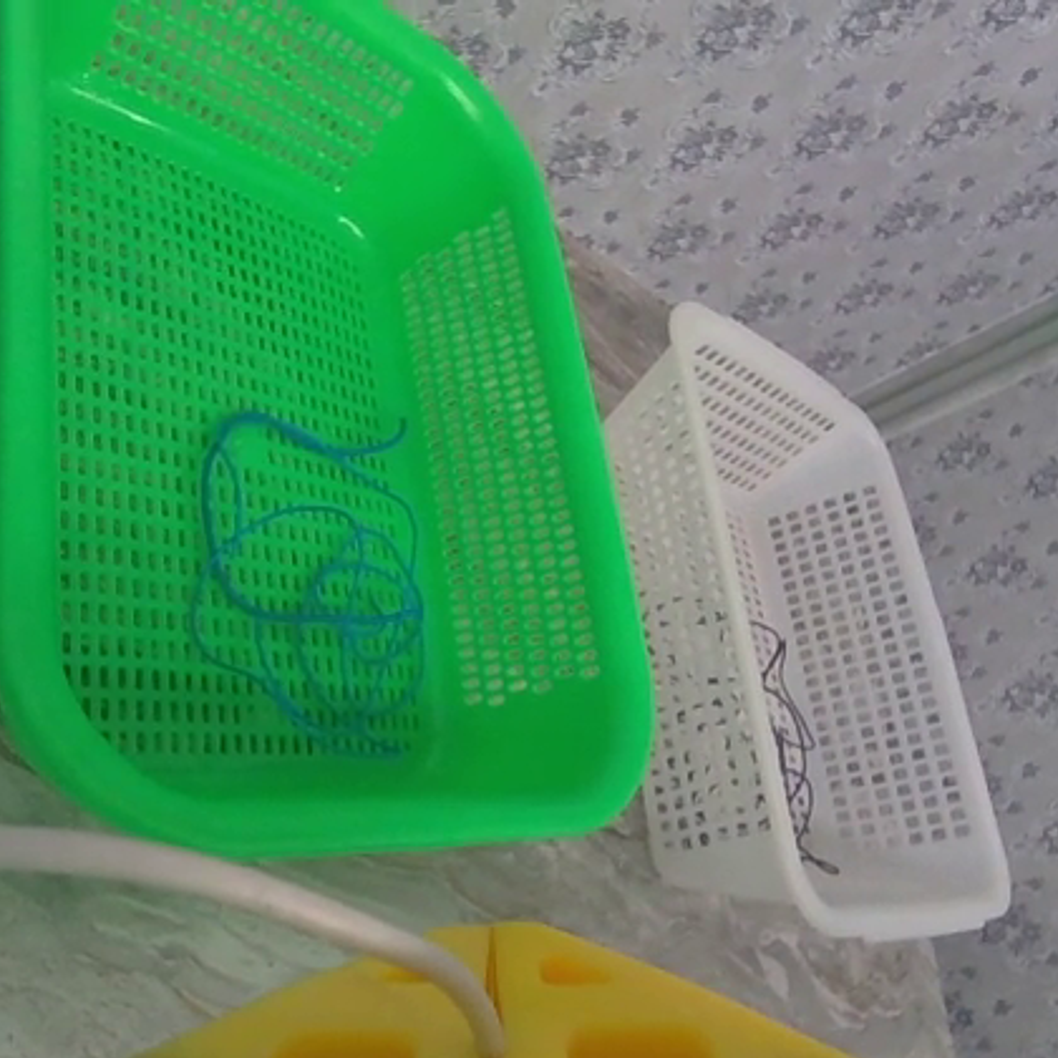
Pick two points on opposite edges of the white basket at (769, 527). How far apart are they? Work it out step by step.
Real size ≈ 33.6 cm
Opposite edges: (684, 305), (849, 934)
Size in pixels = √((849 - 684)² + (934 - 305)²) = 650 px
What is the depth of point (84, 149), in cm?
42.1
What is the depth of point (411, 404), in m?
0.50
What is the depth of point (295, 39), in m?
0.44
